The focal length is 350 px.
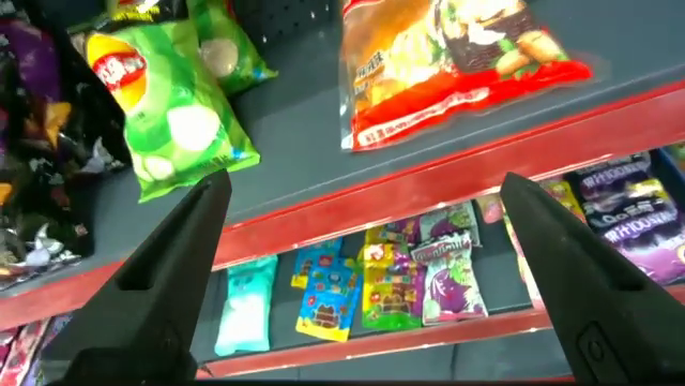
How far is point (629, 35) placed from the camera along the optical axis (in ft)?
0.81

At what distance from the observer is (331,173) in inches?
11.73

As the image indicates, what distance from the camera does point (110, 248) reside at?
381 mm

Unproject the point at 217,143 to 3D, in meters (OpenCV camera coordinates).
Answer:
(-0.123, -0.057, 0.349)

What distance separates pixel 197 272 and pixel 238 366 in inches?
28.20

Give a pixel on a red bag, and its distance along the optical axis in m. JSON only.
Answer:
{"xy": [460, 59], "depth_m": 0.248}

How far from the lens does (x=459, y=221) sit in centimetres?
66.0

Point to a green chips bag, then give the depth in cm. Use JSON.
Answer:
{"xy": [171, 102], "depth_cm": 33.5}

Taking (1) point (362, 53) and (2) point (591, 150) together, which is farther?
(1) point (362, 53)

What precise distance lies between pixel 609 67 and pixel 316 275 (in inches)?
22.59

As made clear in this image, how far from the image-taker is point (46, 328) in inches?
39.23

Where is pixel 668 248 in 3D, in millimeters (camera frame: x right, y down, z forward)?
(462, 66, 499)

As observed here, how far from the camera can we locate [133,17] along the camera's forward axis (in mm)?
329

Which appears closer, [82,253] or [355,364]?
[82,253]

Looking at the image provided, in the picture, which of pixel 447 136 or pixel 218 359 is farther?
pixel 218 359

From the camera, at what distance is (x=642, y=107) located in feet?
0.73

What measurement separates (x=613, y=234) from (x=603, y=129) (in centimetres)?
40.6

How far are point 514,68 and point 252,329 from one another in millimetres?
655

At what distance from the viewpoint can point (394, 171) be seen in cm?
27.3

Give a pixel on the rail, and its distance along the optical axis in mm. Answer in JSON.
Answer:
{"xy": [428, 177], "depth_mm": 267}
